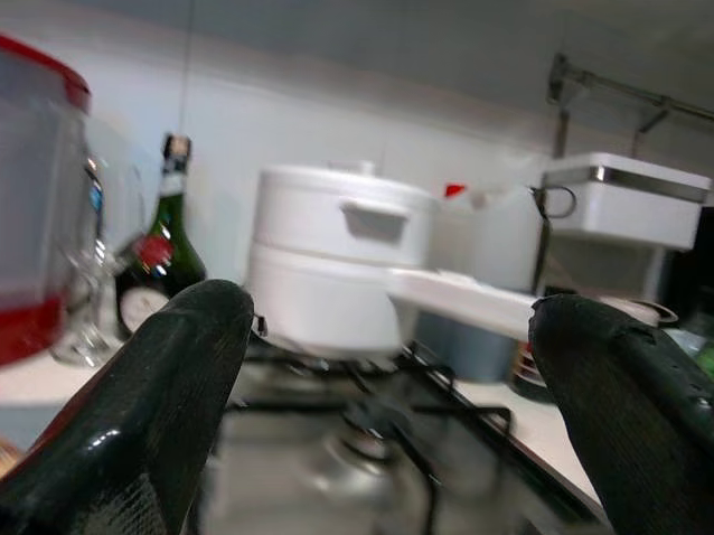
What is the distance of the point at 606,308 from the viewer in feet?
0.272

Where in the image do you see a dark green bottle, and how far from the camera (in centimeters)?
(167, 244), 49.4 centimeters

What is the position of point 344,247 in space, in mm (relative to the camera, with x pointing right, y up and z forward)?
(-12, 18, 404)

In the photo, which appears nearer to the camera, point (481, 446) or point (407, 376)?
point (481, 446)

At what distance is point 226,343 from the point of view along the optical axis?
8.3 centimetres

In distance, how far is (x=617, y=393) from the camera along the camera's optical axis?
7.2 cm

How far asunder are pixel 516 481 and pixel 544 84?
2.124 feet

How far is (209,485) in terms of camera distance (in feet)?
0.858

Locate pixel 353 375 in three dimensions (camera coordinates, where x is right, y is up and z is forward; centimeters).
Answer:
(-0.4, -10.1, 42.6)

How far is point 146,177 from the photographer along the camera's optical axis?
563mm

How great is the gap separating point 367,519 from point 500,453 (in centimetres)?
14.9

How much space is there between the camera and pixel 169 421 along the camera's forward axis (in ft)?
0.205

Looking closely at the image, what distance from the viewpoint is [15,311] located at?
1.300 ft

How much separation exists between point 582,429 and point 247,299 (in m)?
0.070

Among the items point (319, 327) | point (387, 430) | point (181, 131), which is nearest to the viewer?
point (387, 430)

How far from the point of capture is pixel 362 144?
2.168ft

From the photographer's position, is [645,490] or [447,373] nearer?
[645,490]

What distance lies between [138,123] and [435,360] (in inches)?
18.54
